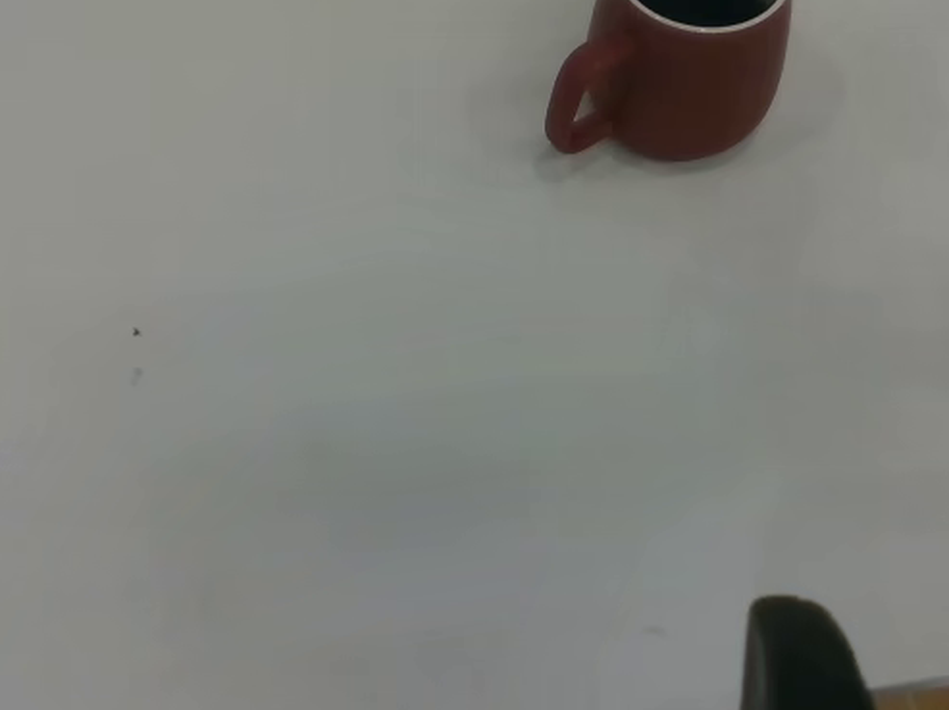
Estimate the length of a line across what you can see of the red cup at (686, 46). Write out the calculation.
Actual span ≈ 9.2 cm
Endpoints: (587, 38), (784, 54)
Span in the image = sqrt((784 - 587)^2 + (54 - 38)^2) = 198 px
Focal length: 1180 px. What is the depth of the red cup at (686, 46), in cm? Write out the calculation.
Distance from the camera = focal length * actual span / span in the image = 1180 * 9.2 / 198 = 54.8 cm
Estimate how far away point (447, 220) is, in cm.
56.8
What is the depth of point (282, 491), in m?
0.50
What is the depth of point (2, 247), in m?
0.56
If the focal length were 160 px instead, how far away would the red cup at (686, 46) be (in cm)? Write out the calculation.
Distance from the camera = focal length * actual span / span in the image = 160 * 9.2 / 198 = 7.4 cm
